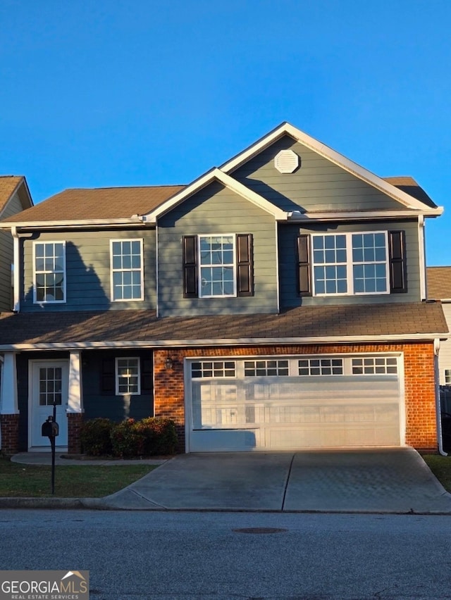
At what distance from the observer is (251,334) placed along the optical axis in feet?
60.6

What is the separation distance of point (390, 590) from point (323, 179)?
47.2 feet

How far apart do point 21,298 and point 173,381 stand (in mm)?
4885

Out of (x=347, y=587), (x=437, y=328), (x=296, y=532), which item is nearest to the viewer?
(x=347, y=587)

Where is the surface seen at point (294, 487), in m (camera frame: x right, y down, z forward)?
(1.23, 3.33, 13.90)

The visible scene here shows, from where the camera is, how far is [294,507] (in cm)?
1240

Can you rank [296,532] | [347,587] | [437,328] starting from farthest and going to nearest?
[437,328] > [296,532] > [347,587]

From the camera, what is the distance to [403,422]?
60.3ft

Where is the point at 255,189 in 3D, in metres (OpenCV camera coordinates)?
(0.77, -2.82, 20.05)

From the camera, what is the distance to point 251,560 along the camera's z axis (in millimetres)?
7863

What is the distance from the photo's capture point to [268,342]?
1833cm

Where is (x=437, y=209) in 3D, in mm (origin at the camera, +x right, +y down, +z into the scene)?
(5199, -2223, 19234)

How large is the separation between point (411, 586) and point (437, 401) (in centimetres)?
1208

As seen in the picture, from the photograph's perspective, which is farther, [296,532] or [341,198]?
[341,198]

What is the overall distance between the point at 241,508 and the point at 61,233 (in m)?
10.7

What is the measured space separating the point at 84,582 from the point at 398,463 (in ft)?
34.7

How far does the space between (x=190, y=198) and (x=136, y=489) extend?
28.2 feet

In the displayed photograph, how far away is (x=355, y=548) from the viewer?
27.6 ft

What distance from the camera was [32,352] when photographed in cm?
2009

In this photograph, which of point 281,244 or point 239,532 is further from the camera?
point 281,244

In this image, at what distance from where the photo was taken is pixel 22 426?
19.9 metres

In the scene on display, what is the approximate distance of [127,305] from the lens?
66.4 feet

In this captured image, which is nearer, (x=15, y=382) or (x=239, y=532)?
(x=239, y=532)
